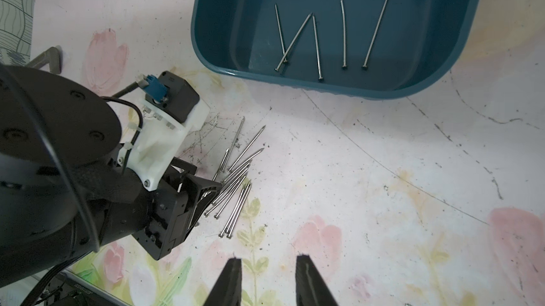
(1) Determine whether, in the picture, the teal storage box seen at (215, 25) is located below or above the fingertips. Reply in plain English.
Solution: The teal storage box seen at (215, 25) appears above the fingertips in the picture.
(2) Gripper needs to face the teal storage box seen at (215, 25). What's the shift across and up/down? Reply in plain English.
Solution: 0.064 m to the left and 0.094 m up to line up with the teal storage box.
